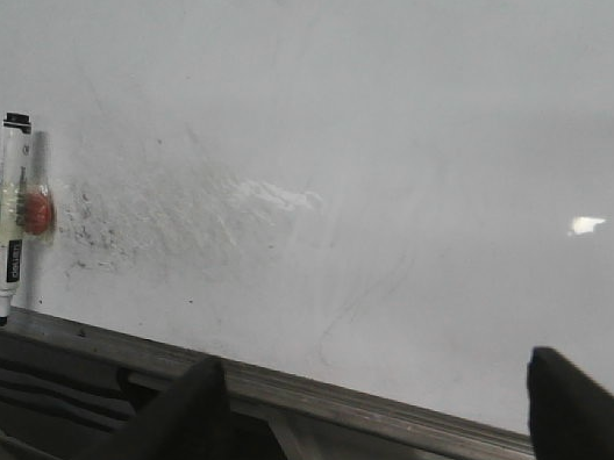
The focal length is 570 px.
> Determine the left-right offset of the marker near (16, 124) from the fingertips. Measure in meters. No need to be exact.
0.23 meters to the left.
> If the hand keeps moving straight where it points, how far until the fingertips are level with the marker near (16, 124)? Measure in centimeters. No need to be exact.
About 27 centimeters.
